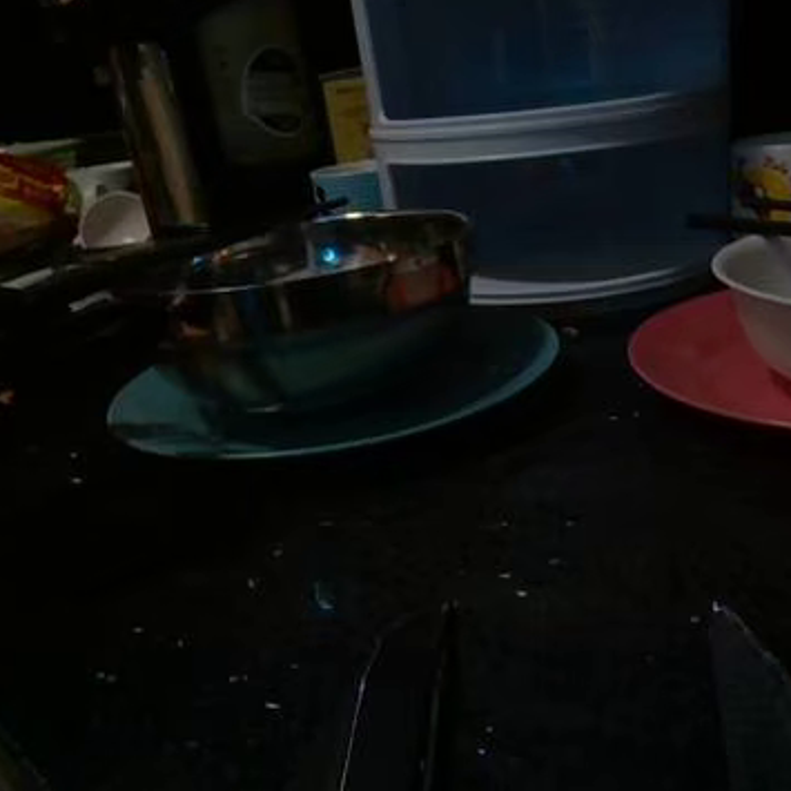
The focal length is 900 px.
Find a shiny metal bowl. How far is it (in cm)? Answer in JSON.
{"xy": [306, 315], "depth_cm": 36.9}
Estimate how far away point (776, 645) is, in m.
0.093
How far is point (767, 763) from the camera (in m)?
0.088
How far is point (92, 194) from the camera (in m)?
0.992
